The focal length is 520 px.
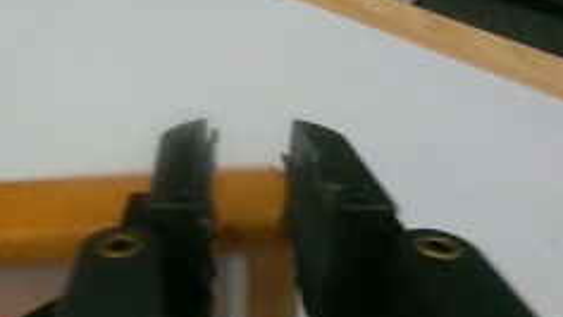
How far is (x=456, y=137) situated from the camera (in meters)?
0.350

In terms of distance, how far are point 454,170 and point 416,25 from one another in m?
0.186

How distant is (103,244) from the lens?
0.068 metres

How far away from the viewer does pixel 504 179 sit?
1.090 feet

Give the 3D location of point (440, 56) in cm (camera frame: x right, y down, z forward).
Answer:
(11.6, -7.7, 41.0)

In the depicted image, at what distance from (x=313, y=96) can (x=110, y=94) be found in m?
0.135

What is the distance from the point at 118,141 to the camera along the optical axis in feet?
0.991

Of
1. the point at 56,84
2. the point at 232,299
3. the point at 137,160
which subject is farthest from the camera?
the point at 56,84

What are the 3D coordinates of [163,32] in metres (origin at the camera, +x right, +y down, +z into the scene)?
(-0.089, -0.095, 0.380)

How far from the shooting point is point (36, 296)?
0.107 meters

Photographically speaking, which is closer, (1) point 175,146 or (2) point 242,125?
(1) point 175,146

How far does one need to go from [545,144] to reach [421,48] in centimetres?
11.0

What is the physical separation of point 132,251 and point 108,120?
0.263 meters

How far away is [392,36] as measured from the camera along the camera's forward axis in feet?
1.375

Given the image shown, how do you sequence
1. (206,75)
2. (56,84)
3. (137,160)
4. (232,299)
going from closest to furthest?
(232,299), (137,160), (56,84), (206,75)

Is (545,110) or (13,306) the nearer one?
(13,306)

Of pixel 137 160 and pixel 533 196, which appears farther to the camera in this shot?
pixel 533 196

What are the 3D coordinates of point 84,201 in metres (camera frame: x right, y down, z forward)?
(-0.040, 0.009, 0.101)

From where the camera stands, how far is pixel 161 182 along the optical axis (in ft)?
0.268

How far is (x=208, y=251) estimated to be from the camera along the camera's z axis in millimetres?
78

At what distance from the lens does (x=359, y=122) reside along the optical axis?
1.131 ft

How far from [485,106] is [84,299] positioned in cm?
36.1

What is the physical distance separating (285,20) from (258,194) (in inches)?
12.86
